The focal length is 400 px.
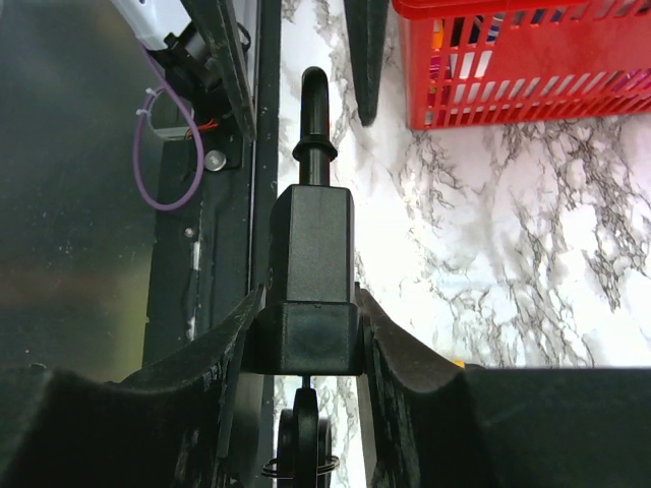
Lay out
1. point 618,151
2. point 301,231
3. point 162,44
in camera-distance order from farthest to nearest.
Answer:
point 618,151
point 162,44
point 301,231

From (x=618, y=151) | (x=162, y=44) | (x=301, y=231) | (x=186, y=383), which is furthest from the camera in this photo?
(x=618, y=151)

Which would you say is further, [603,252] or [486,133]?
[486,133]

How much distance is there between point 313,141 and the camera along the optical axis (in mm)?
113

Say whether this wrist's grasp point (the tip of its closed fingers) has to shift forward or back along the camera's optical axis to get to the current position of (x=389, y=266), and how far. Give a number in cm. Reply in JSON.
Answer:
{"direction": "forward", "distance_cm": 32.2}

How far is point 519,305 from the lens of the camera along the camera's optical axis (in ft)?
1.46

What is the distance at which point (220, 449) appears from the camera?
0.260 ft

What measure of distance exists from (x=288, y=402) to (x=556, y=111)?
0.46m

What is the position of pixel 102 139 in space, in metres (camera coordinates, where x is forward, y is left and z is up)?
(0.563, 0.321, 0.151)

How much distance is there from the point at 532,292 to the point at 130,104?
0.59 m

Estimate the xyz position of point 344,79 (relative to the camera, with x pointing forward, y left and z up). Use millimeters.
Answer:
(547, -22, 229)

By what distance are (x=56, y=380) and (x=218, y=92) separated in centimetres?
50.8

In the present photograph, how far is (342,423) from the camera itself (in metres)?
0.43

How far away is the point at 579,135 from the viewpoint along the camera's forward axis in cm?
48.9

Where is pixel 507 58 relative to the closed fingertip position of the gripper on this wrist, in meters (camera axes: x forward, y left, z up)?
(0.214, -0.170, 0.192)

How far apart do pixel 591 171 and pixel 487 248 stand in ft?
0.53

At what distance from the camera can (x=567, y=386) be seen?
1.30 inches

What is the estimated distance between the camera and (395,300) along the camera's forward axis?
1.510ft

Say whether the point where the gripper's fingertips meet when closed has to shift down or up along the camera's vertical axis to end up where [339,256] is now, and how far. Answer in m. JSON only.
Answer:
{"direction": "up", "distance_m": 0.017}

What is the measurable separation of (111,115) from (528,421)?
666mm

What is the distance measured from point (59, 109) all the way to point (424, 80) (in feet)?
1.74

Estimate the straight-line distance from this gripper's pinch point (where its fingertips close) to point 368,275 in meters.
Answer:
0.33

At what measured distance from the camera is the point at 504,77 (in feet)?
1.28

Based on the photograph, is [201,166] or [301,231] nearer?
[301,231]

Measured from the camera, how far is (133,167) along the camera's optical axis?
0.54 metres

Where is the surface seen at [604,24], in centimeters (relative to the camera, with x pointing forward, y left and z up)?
(32.1, -22.5, 18.0)

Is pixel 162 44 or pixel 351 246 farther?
pixel 162 44
